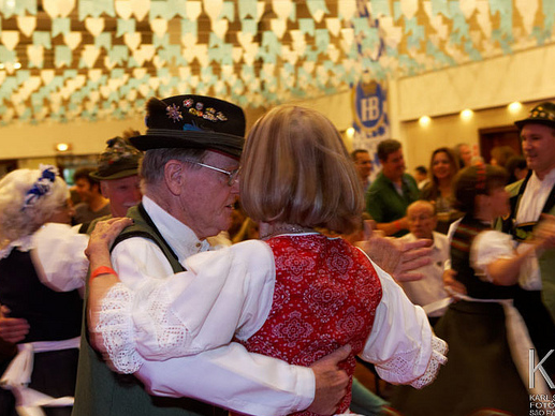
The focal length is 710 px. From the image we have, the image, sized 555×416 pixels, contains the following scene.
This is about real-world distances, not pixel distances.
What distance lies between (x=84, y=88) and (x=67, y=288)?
1140cm

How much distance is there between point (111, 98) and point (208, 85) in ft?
6.17

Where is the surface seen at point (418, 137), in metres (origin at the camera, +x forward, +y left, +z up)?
(13.36, -2.64, 1.32)

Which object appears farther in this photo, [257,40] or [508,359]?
[257,40]

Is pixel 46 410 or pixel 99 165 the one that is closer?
pixel 46 410

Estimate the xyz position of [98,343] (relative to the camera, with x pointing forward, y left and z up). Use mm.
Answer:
(1254, 317, -240)

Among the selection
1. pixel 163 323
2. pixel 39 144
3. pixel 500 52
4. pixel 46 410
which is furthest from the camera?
pixel 39 144

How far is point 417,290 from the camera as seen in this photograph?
12.9ft

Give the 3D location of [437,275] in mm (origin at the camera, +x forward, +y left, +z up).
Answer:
(3976, -892, -374)

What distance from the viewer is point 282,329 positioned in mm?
1280

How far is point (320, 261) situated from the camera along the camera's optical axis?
1.31 m

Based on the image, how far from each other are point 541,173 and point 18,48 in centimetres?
1410

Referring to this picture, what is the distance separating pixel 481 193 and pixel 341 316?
75.2 inches

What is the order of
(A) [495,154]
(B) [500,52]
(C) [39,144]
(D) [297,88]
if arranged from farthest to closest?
(C) [39,144]
(D) [297,88]
(B) [500,52]
(A) [495,154]

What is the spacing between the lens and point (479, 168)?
10.3 feet

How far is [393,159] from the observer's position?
5191 millimetres

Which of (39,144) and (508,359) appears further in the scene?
(39,144)

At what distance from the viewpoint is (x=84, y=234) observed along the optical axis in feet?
7.87

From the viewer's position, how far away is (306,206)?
1.28 m

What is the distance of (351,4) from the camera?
7628 mm

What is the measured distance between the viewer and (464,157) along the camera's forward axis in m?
8.05

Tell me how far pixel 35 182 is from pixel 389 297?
146cm

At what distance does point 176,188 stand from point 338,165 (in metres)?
0.49
